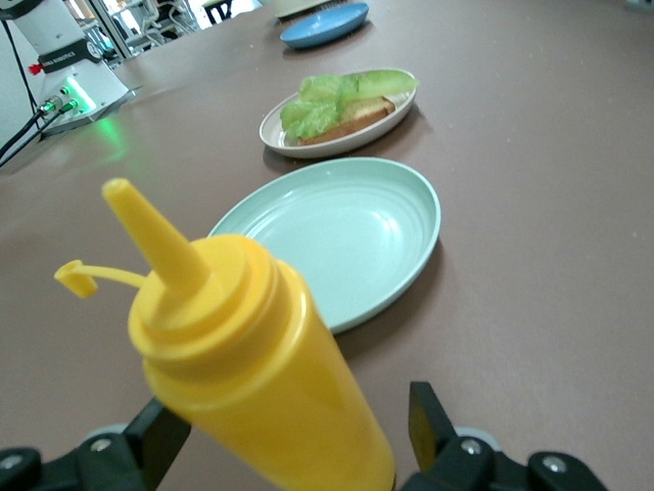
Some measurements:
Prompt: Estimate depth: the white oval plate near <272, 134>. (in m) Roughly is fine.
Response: about 0.49 m

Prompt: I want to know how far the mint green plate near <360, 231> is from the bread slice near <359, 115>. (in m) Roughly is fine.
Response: about 0.19 m

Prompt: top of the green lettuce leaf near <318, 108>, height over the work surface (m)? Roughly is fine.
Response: about 0.04 m

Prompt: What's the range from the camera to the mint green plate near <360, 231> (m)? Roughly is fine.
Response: about 0.32 m

